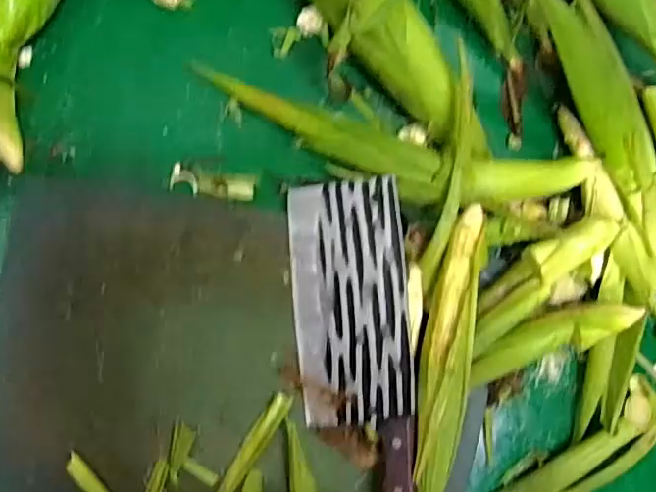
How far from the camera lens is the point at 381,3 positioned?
1.478ft

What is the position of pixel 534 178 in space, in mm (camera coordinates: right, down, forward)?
(184, -61, 512)

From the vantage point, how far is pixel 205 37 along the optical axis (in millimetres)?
520

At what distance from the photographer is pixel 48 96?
49.9cm

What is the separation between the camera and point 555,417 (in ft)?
1.741

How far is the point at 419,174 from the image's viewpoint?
1.613 feet

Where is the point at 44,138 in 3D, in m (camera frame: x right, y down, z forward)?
(-0.249, -0.101, 0.495)

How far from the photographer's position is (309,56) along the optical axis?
1.750 ft

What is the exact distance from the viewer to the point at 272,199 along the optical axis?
508 millimetres

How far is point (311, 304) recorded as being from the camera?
0.486 m

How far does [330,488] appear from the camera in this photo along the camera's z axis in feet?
1.570
